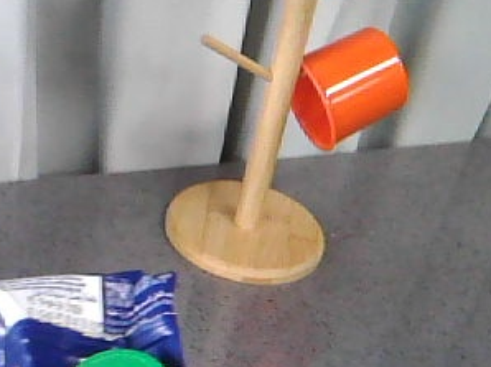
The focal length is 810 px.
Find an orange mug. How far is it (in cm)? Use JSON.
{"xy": [351, 83], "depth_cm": 57.4}
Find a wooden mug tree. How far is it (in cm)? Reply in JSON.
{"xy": [241, 231], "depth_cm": 64.6}
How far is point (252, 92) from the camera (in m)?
0.703
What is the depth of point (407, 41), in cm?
74.3
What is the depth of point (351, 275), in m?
0.636
